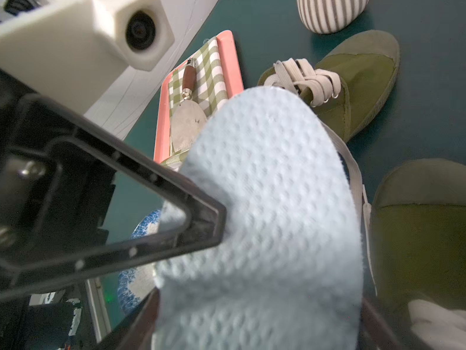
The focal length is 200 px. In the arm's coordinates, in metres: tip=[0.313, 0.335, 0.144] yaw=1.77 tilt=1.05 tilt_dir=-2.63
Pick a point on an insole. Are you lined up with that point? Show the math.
Insole: at (268, 179)
Going straight down, the gripper lands at: (320, 288)
Offset right in the image ≈ 0.018 m (as if seen from straight overhead; perspective puts the point's pixel left of the landing spot)
Offset up in the image ≈ 0.033 m
Image right, in the arm's axes = (cos(yaw), sin(yaw)) = (cos(1.77), sin(1.77)) = (-0.198, 0.980)
Image up, in the arm's axes = (-sin(yaw), cos(yaw)) = (-0.980, -0.198)
Move = offset right * image right + offset up * image up = 0.018 * (-0.198, 0.980) + 0.033 * (-0.980, -0.198) = (-0.036, 0.011) m
Target = tip + move = (0.313, 0.335) + (-0.036, 0.011) = (0.277, 0.346) m
Distance to move = sqrt((-0.036)^2 + 0.011^2) = 0.038 m
Lined up (within 0.02 m)? 0.038 >= 0.02, so no
